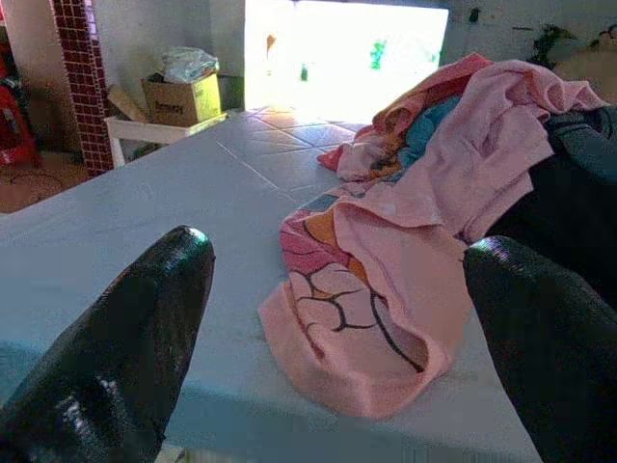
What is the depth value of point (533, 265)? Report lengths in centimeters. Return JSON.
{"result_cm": 7.8}
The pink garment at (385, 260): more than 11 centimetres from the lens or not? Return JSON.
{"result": true}
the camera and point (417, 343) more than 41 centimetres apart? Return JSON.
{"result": false}
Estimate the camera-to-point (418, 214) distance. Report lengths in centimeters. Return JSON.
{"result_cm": 29.1}
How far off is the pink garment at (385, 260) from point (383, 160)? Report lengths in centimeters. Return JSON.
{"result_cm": 21.3}
